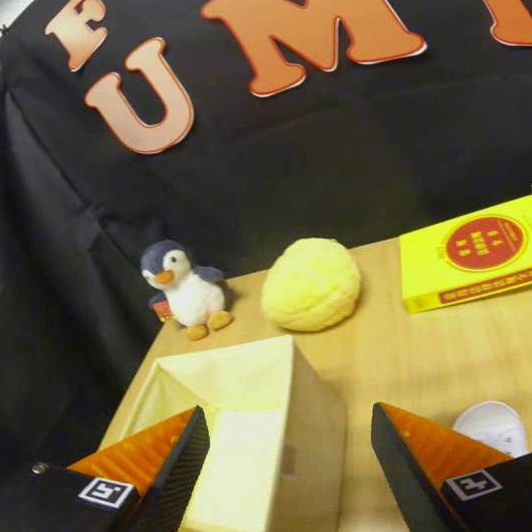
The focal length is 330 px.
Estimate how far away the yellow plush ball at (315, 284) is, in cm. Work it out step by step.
Physical size ≈ 14.5 cm
Endpoints: (265, 284), (360, 284)
Size in the image = 360 - 265 = 95 px
Distance from the camera = focal length * physical size / size in the image = 330 * 14.5 / 95 = 50.4 cm
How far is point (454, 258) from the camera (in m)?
0.444
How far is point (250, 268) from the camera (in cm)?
91.0
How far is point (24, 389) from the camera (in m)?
0.652
